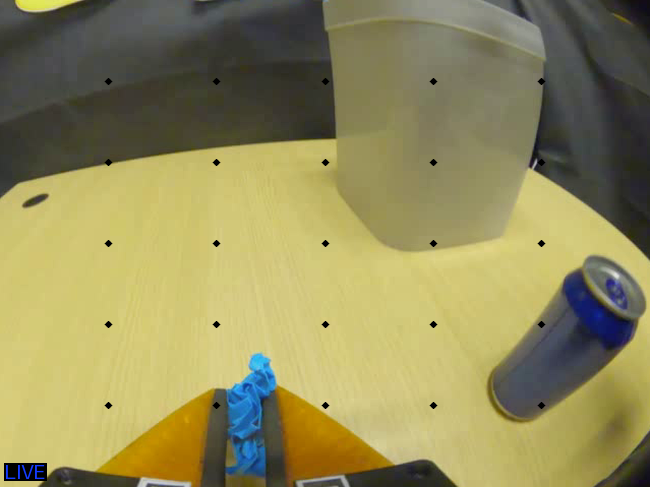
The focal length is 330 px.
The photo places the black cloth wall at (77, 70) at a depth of forty-seven centimetres.
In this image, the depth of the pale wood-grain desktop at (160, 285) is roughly twenty-nine centimetres.
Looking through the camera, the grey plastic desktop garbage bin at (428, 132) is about twenty-eight centimetres away.
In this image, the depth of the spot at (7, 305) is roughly twenty-three centimetres.
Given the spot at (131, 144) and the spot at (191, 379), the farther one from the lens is the spot at (131, 144).
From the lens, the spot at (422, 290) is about thirty-two centimetres away.
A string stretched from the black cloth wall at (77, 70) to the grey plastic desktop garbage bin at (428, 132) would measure seventy-three centimetres.
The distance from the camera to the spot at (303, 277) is thirty-two centimetres.
